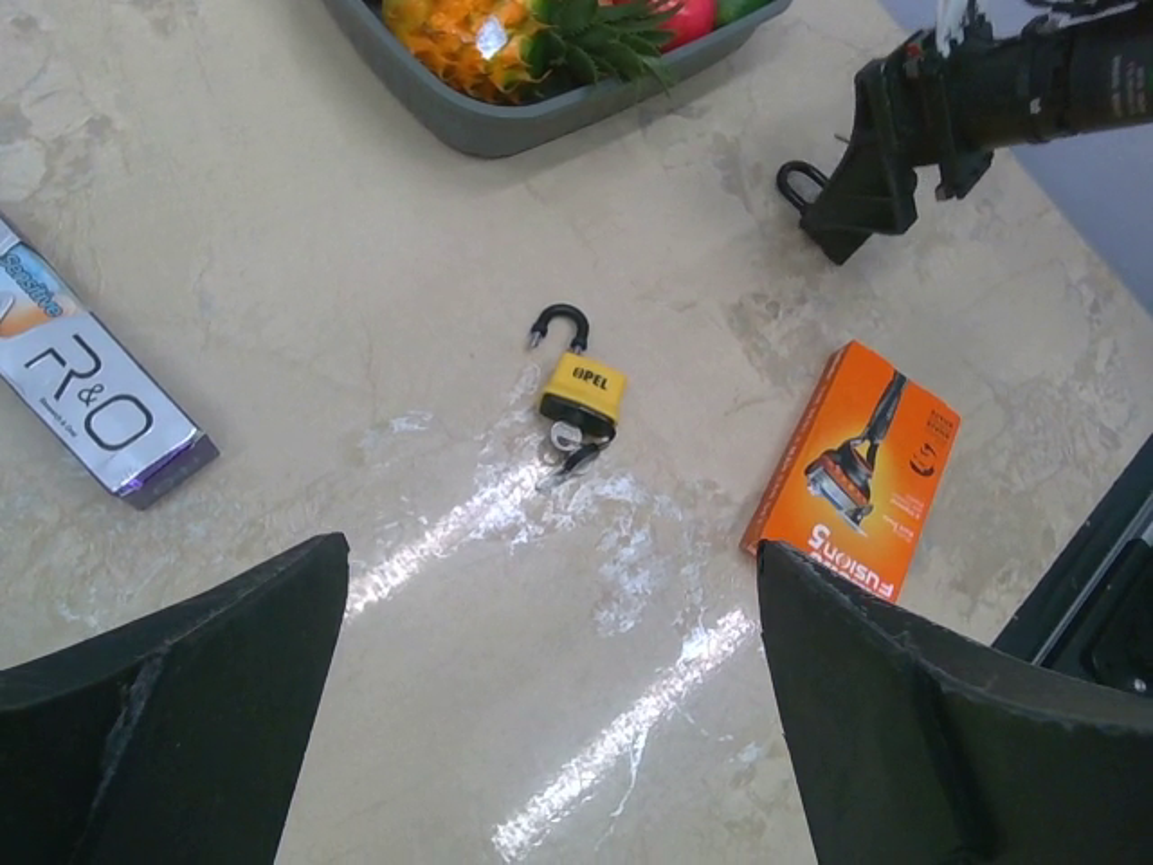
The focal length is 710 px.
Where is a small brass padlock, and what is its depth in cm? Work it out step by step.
Pixel: (582, 395)
Endpoints: (540, 396), (619, 371)
Size in pixels = √((619 - 540)² + (396 - 371)²) = 83 px
Physical size ≈ 5.1 cm
Depth = focal length × physical size / size in pixels = 710 × 5.1 / 83 = 43.6 cm
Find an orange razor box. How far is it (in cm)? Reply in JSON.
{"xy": [858, 473], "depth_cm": 45.9}
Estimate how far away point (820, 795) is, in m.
0.11
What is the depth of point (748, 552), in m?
0.44
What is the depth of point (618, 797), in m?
0.37
